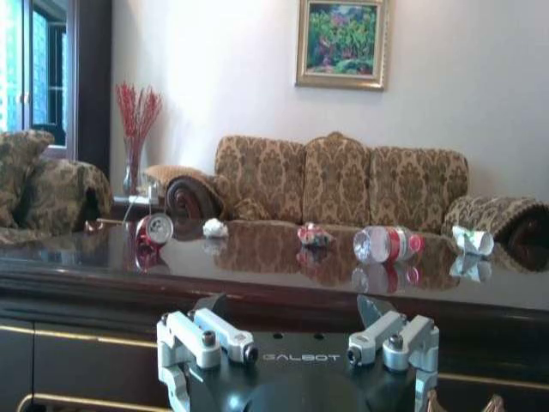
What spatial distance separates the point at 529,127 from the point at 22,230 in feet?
11.69

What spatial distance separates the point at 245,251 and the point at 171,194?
1265 mm

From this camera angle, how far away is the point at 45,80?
7.982ft

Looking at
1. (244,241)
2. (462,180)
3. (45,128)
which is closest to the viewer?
(244,241)

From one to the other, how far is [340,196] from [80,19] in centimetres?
244.4

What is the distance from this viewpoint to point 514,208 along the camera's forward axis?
1.59m

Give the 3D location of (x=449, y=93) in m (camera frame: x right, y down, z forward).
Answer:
(1.556, -0.775, 2.511)

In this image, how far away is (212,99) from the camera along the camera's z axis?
8.844 feet

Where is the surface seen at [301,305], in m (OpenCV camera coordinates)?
(0.039, 0.121, 0.462)

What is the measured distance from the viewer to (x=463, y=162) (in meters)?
2.22

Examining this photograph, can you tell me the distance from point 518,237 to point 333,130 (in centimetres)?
149.3

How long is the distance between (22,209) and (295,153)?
1.74 metres

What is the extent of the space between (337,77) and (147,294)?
245.8cm

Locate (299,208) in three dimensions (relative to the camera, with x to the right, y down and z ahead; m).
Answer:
(0.180, 0.003, 2.296)

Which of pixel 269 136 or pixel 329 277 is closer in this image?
pixel 329 277

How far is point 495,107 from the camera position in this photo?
2.48m

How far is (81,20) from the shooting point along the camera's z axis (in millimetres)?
2365

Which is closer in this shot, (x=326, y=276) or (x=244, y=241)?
(x=326, y=276)

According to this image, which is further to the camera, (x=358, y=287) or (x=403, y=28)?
(x=403, y=28)

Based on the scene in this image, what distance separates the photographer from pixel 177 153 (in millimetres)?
2734

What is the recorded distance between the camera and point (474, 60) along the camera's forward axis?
2486 millimetres

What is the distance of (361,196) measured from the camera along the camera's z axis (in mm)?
2271

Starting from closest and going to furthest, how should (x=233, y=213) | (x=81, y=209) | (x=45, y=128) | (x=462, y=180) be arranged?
(x=81, y=209), (x=233, y=213), (x=462, y=180), (x=45, y=128)
